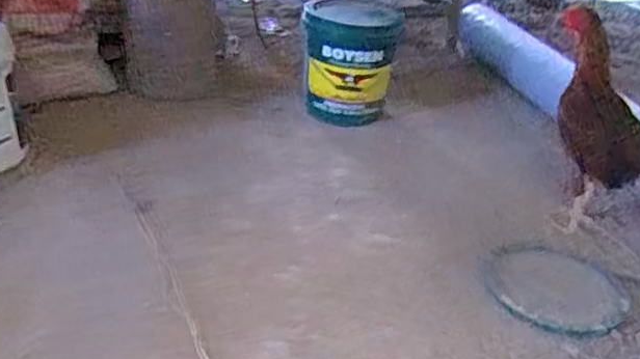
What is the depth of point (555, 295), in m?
1.314
